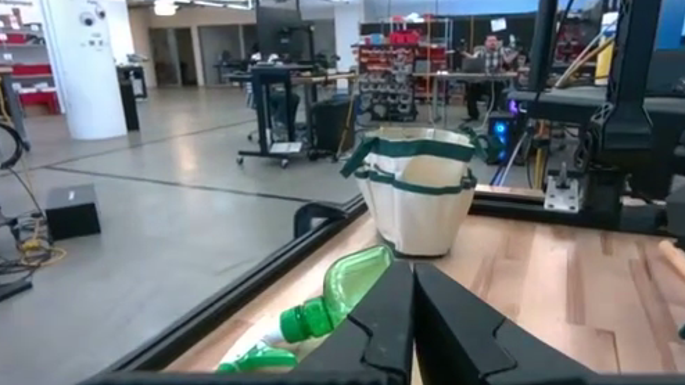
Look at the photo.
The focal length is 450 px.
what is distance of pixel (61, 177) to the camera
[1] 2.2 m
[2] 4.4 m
2
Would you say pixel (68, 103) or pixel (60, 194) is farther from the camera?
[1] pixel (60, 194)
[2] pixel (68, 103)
2
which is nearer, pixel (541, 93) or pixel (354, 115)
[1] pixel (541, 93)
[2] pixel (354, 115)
1
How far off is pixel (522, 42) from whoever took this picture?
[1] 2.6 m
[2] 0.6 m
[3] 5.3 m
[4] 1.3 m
3
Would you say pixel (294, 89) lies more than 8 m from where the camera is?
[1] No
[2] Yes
1
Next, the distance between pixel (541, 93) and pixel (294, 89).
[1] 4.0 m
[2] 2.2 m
1
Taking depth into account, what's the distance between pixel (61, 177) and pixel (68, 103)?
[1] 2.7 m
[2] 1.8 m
2
